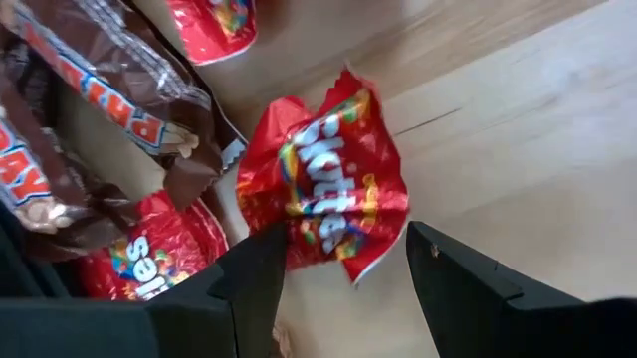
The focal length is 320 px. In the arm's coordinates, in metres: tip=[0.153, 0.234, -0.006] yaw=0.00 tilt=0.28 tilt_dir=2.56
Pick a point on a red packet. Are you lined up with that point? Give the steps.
Red packet: pixel (323, 184)
Going straight down, the gripper lands at: (350, 237)
Offset right in the image ≈ -0.005 m
Offset up in the image ≈ 0.022 m
Image right, in the arm's axes = (cos(yaw), sin(yaw)) = (cos(0.00), sin(0.00)) = (1.000, 0.000)
Image up, in the arm's axes = (-sin(yaw), cos(yaw)) = (0.000, 1.000)
Move = offset right * image right + offset up * image up = -0.005 * (1.000, 0.000) + 0.022 * (0.000, 1.000) = (-0.005, 0.022) m
Goal = tip + move = (0.153, 0.234) + (-0.005, 0.022) = (0.148, 0.256) m
Distance to move = sqrt((-0.005)^2 + 0.022^2) = 0.023 m
Lined up (within 0.02 m)? 0.023 >= 0.02, so no
